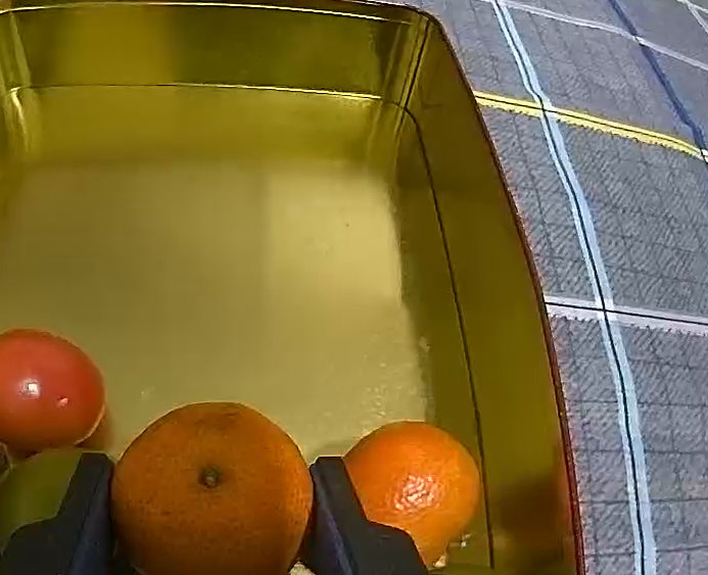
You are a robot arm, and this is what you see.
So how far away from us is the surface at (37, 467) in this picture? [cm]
It's about 11.7 cm away.
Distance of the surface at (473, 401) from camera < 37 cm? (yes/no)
Yes
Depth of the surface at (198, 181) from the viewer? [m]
Approximately 0.214 m.
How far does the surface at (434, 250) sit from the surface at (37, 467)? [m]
About 0.147 m.
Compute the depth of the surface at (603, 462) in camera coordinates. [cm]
I'd estimate 18.6 cm.
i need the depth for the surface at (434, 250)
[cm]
It's roughly 21.7 cm from the lens.
